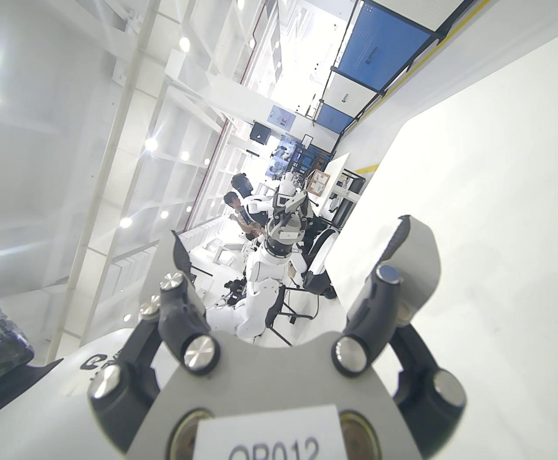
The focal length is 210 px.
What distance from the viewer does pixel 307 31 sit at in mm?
5530

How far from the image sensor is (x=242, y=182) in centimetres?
183.9

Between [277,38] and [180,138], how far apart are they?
163.51 inches

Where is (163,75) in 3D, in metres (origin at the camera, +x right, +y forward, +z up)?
(-1.874, 3.048, 2.266)

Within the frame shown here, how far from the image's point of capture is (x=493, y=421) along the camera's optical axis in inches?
6.98

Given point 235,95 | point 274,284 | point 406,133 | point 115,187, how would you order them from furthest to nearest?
point 235,95
point 115,187
point 406,133
point 274,284

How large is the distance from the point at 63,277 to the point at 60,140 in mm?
2382

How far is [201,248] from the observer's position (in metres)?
6.14

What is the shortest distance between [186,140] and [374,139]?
14.322 feet

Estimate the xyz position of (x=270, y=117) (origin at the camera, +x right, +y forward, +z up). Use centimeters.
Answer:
(-24.2, 402.9, 210.1)

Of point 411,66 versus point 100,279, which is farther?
point 100,279

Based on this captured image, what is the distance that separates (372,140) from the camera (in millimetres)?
3043

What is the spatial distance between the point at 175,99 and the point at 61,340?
5.02 meters

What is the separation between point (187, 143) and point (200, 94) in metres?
1.57

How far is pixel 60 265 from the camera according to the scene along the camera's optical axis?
3230 millimetres

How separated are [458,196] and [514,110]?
0.15 m

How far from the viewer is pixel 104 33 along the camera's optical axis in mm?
2549

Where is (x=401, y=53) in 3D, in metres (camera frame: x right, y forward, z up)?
(1.568, 2.598, 2.187)

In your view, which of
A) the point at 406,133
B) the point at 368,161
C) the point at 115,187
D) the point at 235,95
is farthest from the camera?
the point at 235,95

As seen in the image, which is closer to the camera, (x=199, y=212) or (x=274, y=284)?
(x=274, y=284)

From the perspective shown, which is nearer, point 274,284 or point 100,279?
point 274,284

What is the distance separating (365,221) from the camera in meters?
0.60

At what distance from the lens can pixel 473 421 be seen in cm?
18.9
